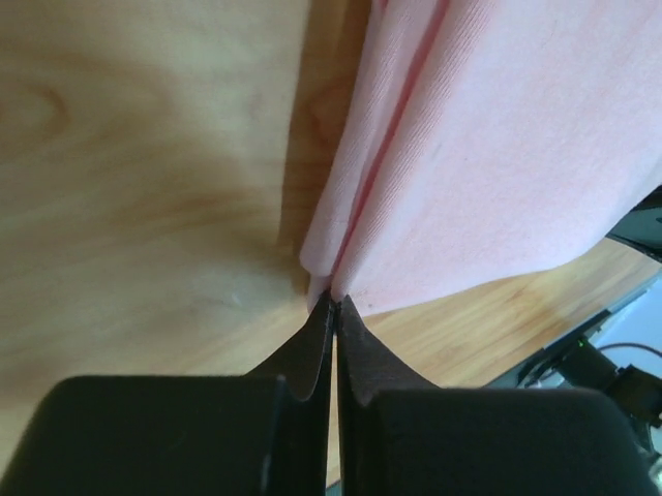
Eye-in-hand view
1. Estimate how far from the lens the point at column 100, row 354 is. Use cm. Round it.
Its depth is about 12 centimetres.
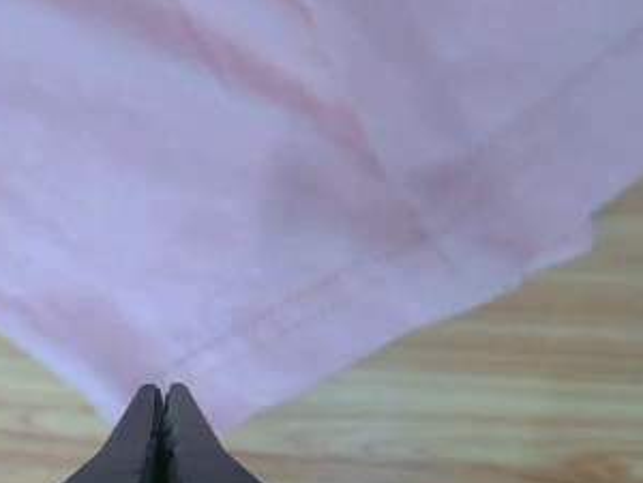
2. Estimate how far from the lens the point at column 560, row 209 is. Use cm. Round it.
Its depth is about 20 centimetres.
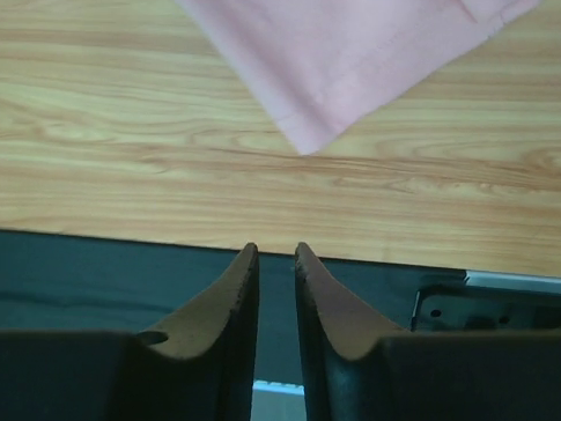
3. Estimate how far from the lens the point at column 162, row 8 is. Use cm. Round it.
Its depth is about 21 centimetres.
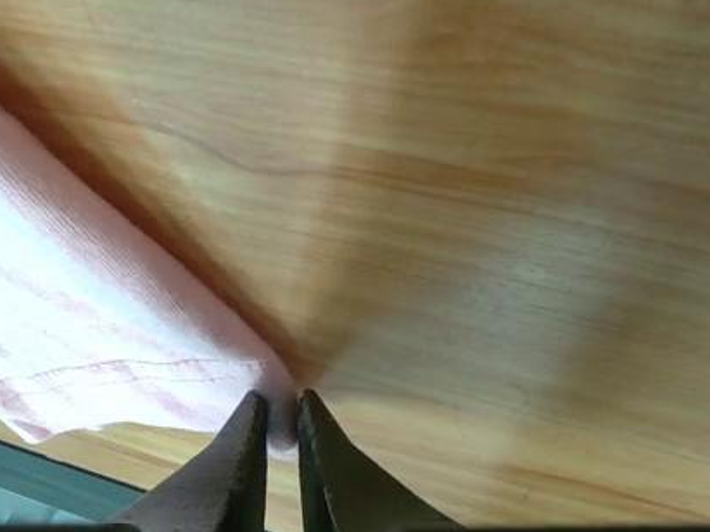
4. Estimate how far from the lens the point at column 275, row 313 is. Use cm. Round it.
Its depth is about 13 centimetres.
